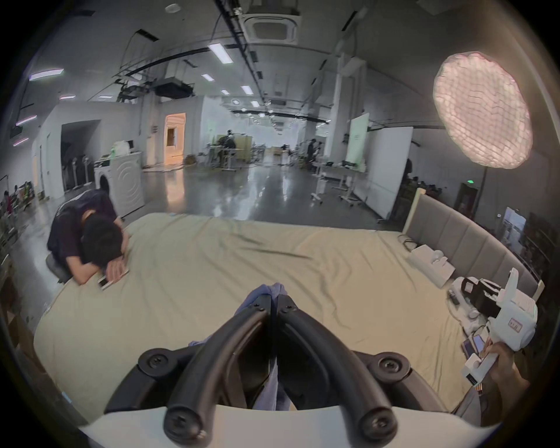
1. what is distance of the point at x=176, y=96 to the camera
Looks like 4.60 m.
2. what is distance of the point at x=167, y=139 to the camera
Looks like 5.72 m.
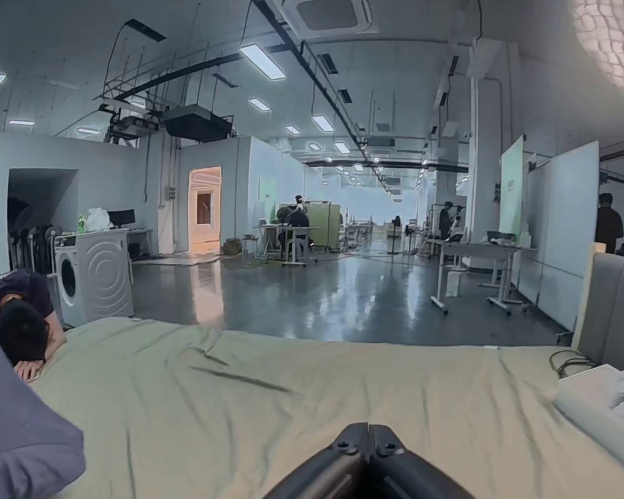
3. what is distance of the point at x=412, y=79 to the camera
Looks like 6.30 m.
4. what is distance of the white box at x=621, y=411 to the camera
Looks like 0.29 m.
